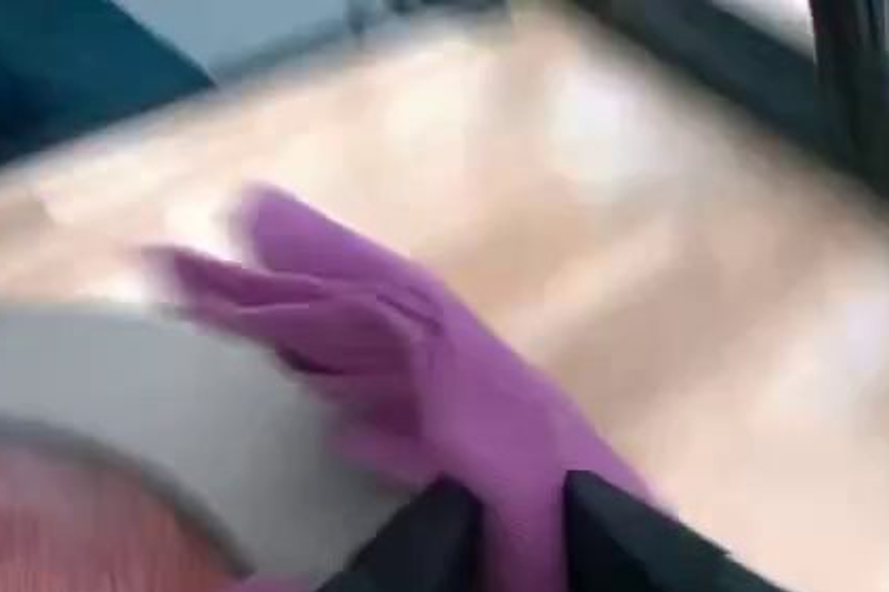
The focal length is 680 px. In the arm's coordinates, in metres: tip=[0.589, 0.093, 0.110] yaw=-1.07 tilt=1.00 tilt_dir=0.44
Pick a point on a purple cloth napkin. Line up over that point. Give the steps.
Purple cloth napkin: at (450, 410)
Going straight down, the gripper lands at: (512, 496)
Error right in the picture ≈ -0.010 m
Error up in the picture ≈ 0.008 m
Picture right, in the arm's axes = (cos(yaw), sin(yaw)) = (cos(-1.07), sin(-1.07)) = (0.480, -0.877)
Picture up, in the arm's axes = (-sin(yaw), cos(yaw)) = (0.877, 0.480)
Move = error right * picture right + error up * picture up = -0.010 * (0.480, -0.877) + 0.008 * (0.877, 0.480) = (0.002, 0.013) m
Goal = tip + move = (0.589, 0.093) + (0.002, 0.013) = (0.591, 0.106) m
Length of the move = sqrt(0.002^2 + 0.013^2) = 0.013 m
Lined up to begin with (within 0.02 m)? 0.013 < 0.02, so yes
